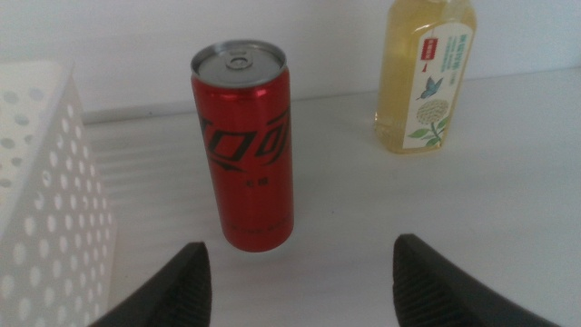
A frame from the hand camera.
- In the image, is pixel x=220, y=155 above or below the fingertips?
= above
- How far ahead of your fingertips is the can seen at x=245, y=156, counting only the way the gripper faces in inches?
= 4.7
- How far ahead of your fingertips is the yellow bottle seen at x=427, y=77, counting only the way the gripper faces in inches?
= 9.1
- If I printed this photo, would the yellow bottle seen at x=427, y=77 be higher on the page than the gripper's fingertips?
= yes
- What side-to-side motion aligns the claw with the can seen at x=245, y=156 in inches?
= 1.2 left
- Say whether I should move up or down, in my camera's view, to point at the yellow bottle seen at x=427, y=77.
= up
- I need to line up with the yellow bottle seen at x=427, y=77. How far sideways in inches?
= 4.1 right
